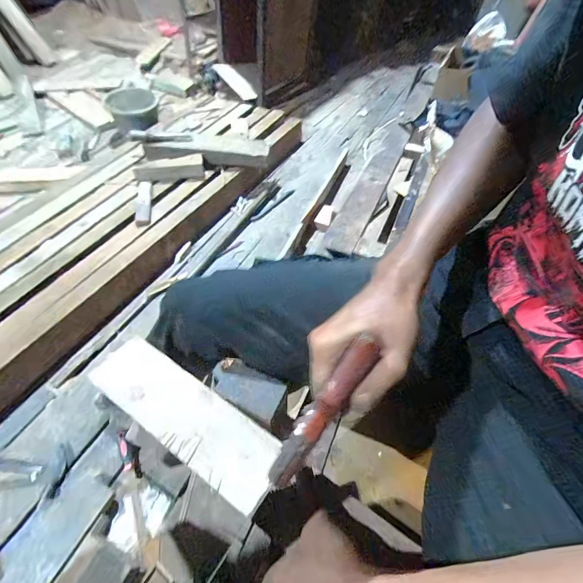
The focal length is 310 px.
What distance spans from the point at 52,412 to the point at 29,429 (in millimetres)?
60

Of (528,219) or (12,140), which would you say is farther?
(12,140)

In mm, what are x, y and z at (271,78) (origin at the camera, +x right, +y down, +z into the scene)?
(-134, -1436, 2120)

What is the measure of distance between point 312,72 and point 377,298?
8.217 feet

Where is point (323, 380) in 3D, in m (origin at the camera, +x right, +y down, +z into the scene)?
(0.027, 0.075, 0.262)

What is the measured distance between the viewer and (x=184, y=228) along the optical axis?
49.76 inches

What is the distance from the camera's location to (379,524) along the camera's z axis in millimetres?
348

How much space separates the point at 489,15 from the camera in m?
1.927

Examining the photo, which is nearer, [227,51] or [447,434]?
[447,434]

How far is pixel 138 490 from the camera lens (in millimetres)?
774

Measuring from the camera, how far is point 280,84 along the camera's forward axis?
6.887 ft

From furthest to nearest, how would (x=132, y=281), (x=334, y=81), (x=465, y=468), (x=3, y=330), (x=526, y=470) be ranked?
(x=334, y=81) → (x=132, y=281) → (x=3, y=330) → (x=465, y=468) → (x=526, y=470)

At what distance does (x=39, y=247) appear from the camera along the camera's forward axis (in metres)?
1.101

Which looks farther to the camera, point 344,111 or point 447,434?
point 344,111

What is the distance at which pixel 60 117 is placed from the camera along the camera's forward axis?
2001mm

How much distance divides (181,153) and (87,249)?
1.850ft

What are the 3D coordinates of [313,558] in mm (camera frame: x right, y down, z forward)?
(22, 259, 305)

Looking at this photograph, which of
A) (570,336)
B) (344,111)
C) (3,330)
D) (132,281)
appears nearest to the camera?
(570,336)

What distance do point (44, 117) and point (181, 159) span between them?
137.0cm

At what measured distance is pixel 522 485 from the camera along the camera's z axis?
0.284 meters

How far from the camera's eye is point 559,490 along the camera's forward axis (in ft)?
0.879

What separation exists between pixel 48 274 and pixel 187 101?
53.50 inches

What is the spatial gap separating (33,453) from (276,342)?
833mm
